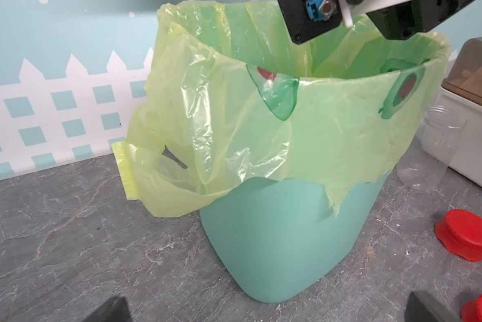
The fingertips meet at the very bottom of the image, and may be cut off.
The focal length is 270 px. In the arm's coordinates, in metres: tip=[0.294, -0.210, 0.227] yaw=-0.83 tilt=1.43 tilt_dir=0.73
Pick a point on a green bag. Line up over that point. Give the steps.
Green bag: pixel (259, 106)
Where the gripper would land: below the picture
Error right in the picture ≈ -0.005 m
Error up in the picture ≈ 0.090 m
Picture right, in the arm's axes = (cos(yaw), sin(yaw)) = (cos(-0.83), sin(-0.83)) = (0.675, -0.738)
Picture up, in the arm's axes = (-sin(yaw), cos(yaw)) = (0.738, 0.675)
Move = error right * picture right + error up * picture up = -0.005 * (0.675, -0.738) + 0.090 * (0.738, 0.675) = (0.063, 0.064) m
Target = tip + move = (0.294, -0.210) + (0.063, 0.064) = (0.357, -0.146) m
Length of the move = sqrt(0.063^2 + 0.064^2) = 0.090 m
Lined up already (within 0.02 m)? 0.090 >= 0.02, so no
